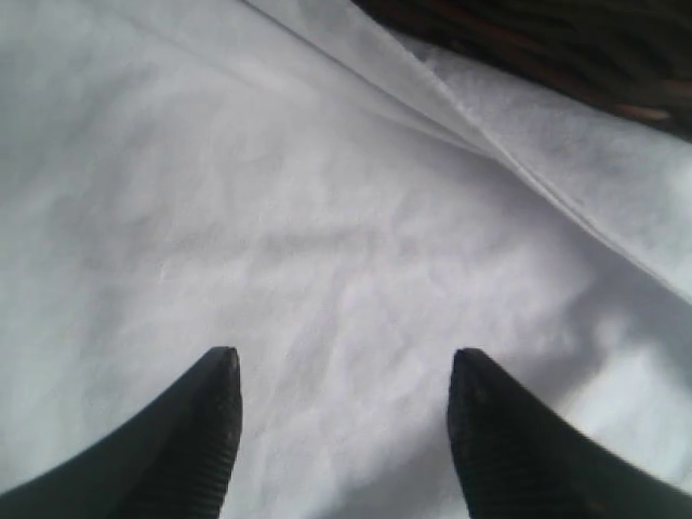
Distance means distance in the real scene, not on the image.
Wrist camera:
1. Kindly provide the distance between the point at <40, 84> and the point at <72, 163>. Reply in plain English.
distance from the point at <40, 84> to the point at <72, 163> is roughly 0.03 m
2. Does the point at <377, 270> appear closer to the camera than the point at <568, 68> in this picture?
Nope.
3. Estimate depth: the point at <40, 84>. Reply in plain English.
The z-distance from the camera to the point at <40, 84> is 0.18 m.
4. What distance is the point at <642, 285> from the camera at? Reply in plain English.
In this image, the depth of the point at <642, 285> is roughly 0.20 m.
